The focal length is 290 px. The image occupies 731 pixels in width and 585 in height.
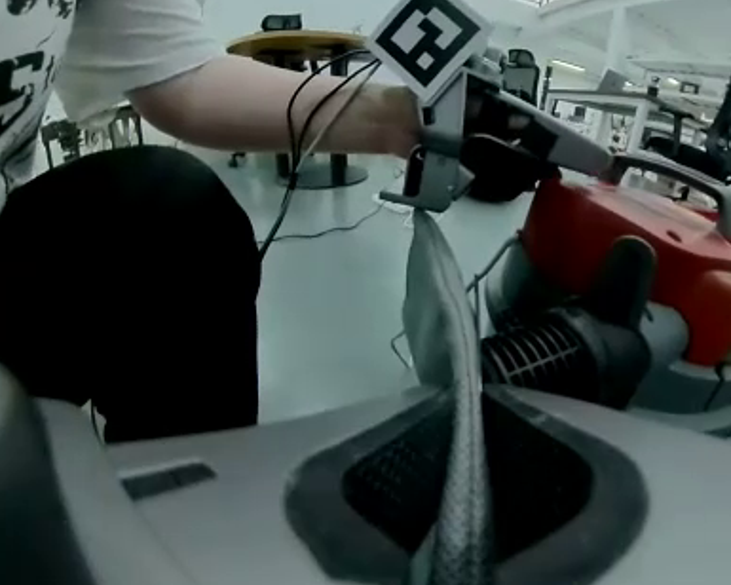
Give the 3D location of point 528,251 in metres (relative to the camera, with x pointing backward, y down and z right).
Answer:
(-0.207, -0.032, 0.133)

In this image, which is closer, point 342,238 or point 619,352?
point 619,352

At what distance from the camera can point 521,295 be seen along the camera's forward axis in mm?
211

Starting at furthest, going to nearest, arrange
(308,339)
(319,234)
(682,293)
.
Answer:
(319,234) → (308,339) → (682,293)

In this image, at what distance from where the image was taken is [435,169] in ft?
0.68

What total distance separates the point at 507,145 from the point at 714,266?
0.552 feet

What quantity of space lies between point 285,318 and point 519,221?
1038 millimetres

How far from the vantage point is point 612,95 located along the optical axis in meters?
1.08

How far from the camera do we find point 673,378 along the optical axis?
10.9 centimetres

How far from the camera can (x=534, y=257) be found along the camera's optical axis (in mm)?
198

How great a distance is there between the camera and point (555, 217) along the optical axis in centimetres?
17.2

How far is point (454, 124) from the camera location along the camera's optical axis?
17.0cm

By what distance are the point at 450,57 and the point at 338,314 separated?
67.3cm

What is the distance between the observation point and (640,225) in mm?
110

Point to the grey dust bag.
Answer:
(460, 483)

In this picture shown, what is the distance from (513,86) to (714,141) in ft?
6.35

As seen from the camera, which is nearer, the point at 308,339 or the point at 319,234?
the point at 308,339

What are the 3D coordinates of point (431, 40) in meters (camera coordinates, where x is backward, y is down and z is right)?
(-0.148, -0.171, 0.032)
